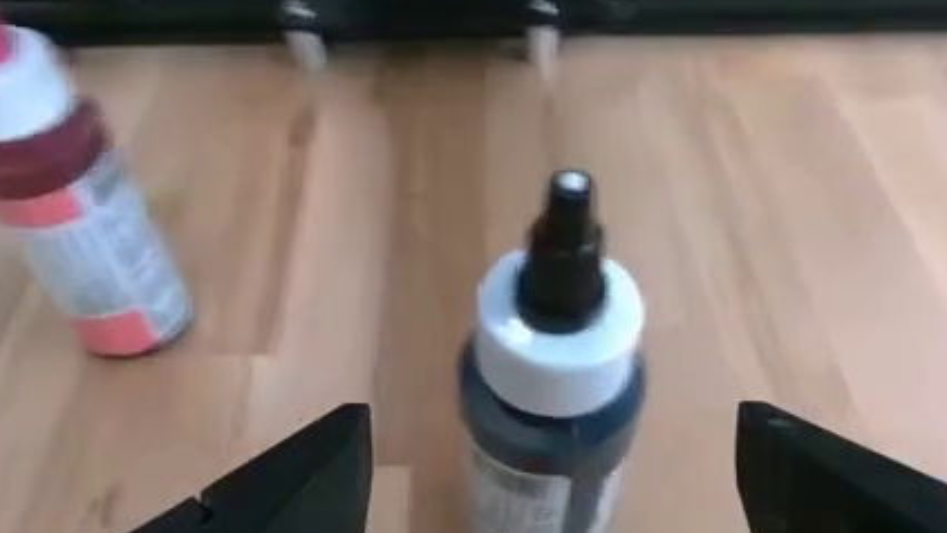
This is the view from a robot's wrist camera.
How far are the tips of the gripper jaws from the bottle seen at x=554, y=368? I need it in cm. Round it.
1 cm
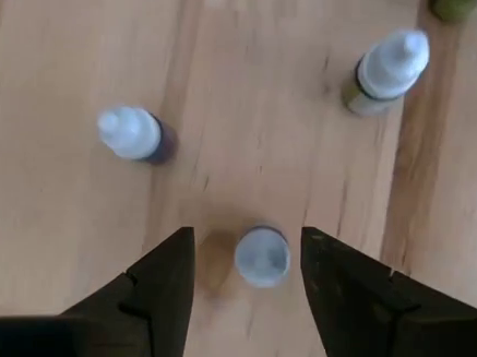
How far are the tips of the gripper jaws from the small bottle seen at x=390, y=68? I need it in cm. Round it.
7 cm
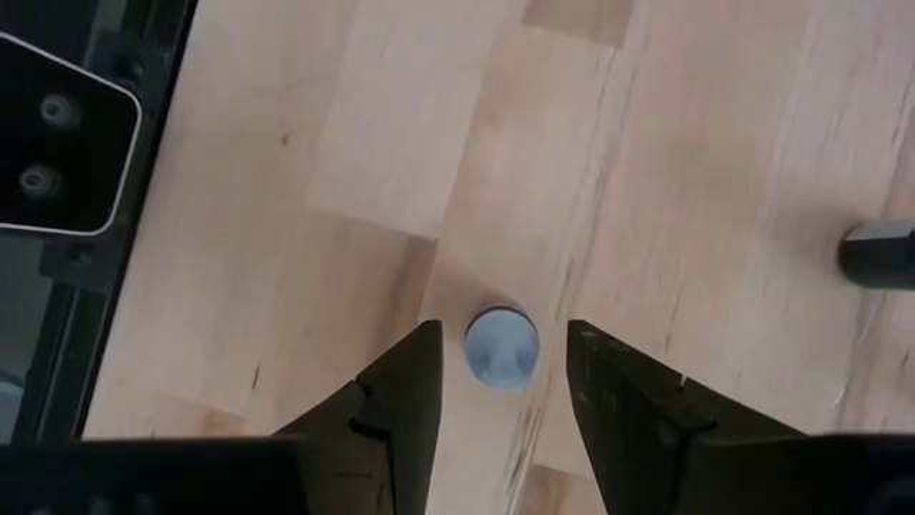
How far are the tips of the gripper jaws from the small bottle seen at x=878, y=245? I need it in cm. Round it.
10 cm
